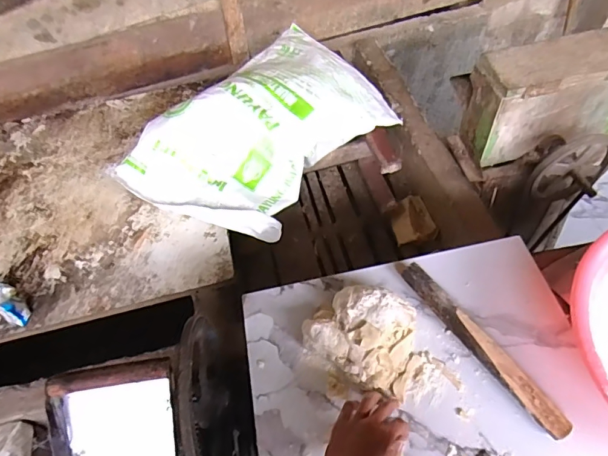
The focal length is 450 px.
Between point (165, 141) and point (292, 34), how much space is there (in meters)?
0.548

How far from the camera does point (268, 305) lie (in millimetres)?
751

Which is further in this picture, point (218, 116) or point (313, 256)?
point (313, 256)

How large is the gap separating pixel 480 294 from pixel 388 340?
7.23 inches

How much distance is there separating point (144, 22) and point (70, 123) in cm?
38.8

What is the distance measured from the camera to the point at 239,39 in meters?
1.480

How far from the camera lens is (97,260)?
1076mm

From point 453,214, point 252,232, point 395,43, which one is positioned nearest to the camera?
point 252,232

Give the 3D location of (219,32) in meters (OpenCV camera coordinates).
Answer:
(-0.273, -0.629, 1.440)

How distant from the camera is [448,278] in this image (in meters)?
0.740

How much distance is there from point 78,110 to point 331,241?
91.7 cm

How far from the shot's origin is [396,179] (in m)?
1.360

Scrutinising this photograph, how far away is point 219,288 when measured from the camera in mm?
1045

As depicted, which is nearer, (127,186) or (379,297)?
(379,297)

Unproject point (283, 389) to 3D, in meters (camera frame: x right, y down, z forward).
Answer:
(-0.031, 0.241, 0.669)

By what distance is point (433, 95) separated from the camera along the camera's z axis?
1.848 m

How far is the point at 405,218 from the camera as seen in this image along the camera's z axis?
124.2 centimetres

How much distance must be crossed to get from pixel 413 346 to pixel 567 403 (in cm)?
21.6

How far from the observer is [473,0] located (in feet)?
5.458

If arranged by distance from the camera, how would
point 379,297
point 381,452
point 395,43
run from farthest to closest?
point 395,43 > point 379,297 > point 381,452

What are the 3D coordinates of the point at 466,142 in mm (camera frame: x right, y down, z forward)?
(405, -213, 1118)

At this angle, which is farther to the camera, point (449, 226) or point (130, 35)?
point (130, 35)

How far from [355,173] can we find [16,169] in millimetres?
990
